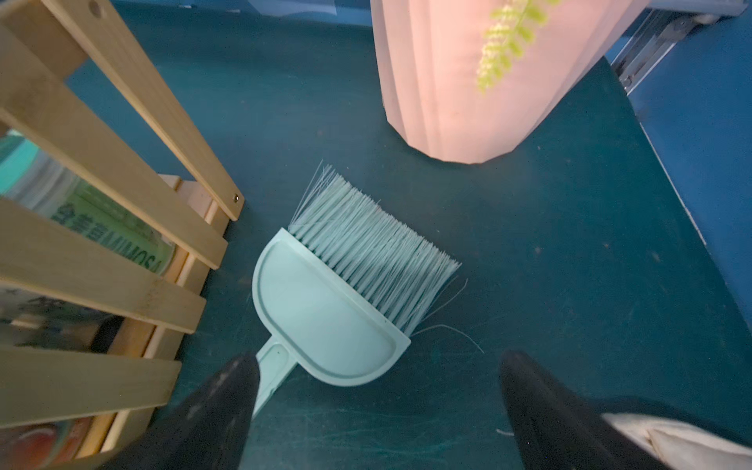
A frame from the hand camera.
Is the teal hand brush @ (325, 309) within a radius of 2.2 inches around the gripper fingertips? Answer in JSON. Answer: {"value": false}
